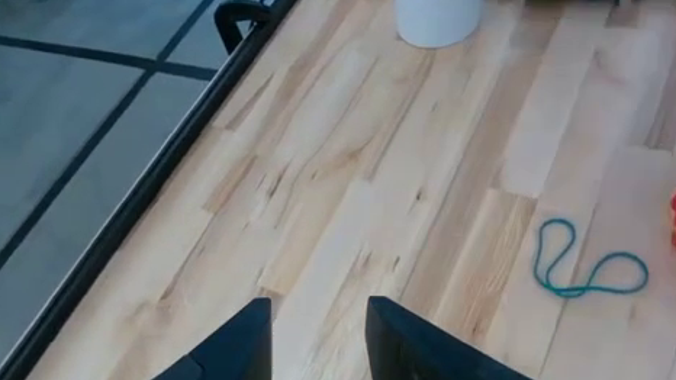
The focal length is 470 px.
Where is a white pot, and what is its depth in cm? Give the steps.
Pixel: (437, 13)
Endpoints: (396, 9), (480, 9)
Span in pixels = 480 - 396 = 84 px
Actual span ≈ 9.6 cm
Distance from the camera = focal length * actual span / span in pixels = 470 * 9.6 / 84 = 53.7 cm
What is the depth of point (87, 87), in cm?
242.7
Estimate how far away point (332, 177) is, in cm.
51.6
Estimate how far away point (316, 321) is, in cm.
43.5
